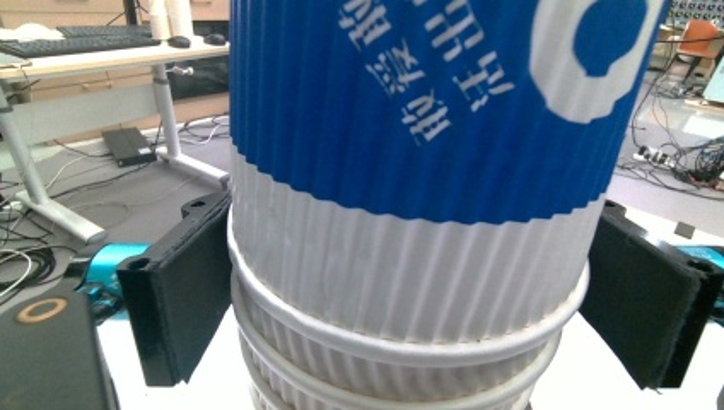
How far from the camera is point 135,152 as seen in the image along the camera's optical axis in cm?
193.8

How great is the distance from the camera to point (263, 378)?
0.221 feet

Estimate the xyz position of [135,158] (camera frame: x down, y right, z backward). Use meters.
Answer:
(-0.243, -1.172, -1.906)

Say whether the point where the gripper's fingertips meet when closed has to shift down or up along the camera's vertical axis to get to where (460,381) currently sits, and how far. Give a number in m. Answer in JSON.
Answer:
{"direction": "down", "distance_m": 0.018}

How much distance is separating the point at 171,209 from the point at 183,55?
0.626 meters

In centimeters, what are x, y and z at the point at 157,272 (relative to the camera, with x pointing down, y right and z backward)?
(1.2, -3.6, -6.4)

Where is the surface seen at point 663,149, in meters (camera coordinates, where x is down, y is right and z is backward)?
(-0.393, 2.133, -2.604)

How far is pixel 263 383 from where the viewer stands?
6.8 centimetres

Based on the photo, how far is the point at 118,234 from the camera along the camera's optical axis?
1.375 metres

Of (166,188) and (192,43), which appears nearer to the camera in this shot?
(192,43)

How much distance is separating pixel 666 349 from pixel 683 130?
3.921 m

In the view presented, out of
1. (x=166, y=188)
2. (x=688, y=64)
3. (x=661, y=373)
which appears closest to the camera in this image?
(x=661, y=373)

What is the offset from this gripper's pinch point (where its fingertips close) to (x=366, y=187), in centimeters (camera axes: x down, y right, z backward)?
(-0.9, -0.9, 7.1)

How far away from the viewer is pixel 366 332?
4.9 centimetres

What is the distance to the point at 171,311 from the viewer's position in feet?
0.222

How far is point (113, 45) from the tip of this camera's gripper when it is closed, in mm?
1502

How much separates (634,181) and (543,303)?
2.700 m

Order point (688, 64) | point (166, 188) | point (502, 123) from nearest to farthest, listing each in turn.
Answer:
point (502, 123)
point (166, 188)
point (688, 64)

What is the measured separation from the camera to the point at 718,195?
2.154 metres

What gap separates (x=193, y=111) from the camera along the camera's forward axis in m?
2.457

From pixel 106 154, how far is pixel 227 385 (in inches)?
85.32

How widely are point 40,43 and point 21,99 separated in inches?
13.48

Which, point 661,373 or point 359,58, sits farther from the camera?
point 661,373

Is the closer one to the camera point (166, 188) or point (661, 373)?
point (661, 373)

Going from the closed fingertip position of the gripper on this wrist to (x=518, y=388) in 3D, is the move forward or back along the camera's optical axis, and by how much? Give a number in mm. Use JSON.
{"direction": "back", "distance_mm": 56}

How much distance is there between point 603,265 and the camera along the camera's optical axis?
0.274 feet

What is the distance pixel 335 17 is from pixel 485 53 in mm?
15
